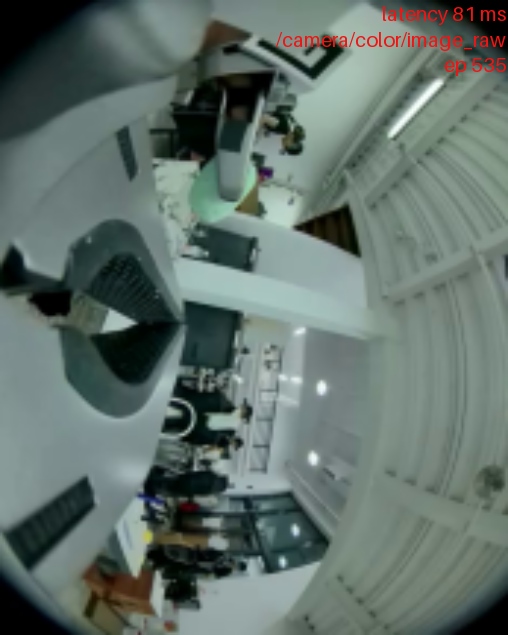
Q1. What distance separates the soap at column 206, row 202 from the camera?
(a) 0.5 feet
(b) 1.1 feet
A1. a

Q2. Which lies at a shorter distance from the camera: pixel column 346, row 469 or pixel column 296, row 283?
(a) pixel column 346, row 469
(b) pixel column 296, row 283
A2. b

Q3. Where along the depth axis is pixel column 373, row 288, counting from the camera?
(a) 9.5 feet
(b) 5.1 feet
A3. b

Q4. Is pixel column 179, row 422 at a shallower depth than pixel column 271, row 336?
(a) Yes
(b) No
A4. a

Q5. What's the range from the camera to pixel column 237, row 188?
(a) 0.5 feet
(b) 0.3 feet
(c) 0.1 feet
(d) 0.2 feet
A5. a

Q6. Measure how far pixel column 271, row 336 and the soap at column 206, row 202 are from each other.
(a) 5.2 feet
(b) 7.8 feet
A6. b

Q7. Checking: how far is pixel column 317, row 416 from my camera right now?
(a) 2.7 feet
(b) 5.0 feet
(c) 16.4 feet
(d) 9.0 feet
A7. c

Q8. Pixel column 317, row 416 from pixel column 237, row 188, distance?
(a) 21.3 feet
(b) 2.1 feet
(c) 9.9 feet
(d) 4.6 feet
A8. a

